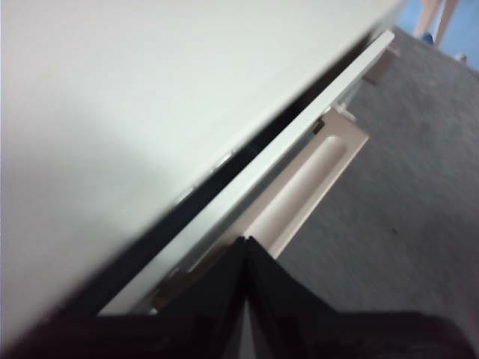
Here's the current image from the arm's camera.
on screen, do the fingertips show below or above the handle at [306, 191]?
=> In the picture, the fingertips are below the handle at [306, 191].
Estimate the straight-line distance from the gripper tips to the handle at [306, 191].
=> 4.6cm from the fingertips.
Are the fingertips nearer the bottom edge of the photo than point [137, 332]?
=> No.
